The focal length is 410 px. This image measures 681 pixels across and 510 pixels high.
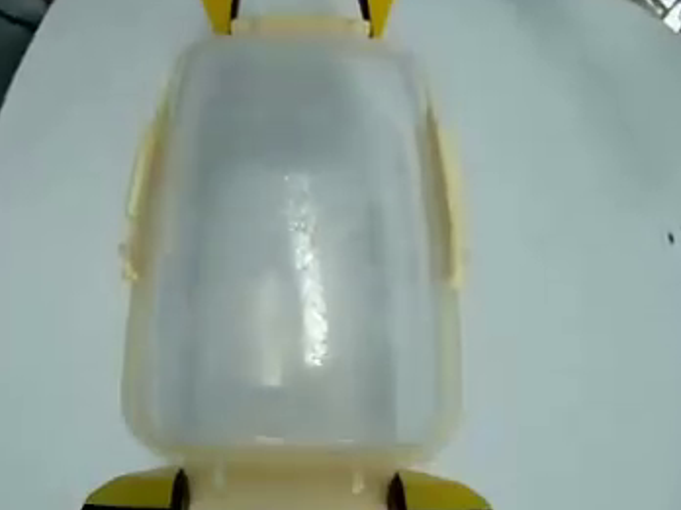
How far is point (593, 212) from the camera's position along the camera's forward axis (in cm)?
28.6

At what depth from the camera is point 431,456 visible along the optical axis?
0.649 feet

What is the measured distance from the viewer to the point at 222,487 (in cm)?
10.6

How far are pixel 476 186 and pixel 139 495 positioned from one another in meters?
0.26

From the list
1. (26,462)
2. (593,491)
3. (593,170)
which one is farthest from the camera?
(593,170)

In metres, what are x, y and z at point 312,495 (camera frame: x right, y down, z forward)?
(-0.007, 0.072, 0.109)

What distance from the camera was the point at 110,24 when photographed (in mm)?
283

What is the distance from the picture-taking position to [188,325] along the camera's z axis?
178mm

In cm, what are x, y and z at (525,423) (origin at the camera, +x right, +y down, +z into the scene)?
(11.4, 9.7, 21.8)

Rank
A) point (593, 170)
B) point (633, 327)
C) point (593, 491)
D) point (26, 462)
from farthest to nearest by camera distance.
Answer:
point (593, 170)
point (633, 327)
point (593, 491)
point (26, 462)

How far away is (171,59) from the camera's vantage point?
273mm

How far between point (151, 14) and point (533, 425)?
1.393 feet

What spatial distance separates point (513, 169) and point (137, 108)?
27.0 centimetres

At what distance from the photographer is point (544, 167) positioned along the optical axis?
0.29m

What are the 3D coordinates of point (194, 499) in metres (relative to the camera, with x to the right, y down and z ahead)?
(-0.043, 0.074, 0.104)

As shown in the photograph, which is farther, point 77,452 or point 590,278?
point 590,278

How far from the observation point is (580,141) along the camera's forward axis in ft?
1.03

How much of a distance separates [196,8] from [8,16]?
21.0cm

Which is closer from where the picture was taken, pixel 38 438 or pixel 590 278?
pixel 38 438

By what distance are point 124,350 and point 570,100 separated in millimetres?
415

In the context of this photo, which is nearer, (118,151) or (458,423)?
(458,423)

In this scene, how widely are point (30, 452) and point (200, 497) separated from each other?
14.5cm

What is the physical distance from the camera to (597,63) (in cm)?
38.2
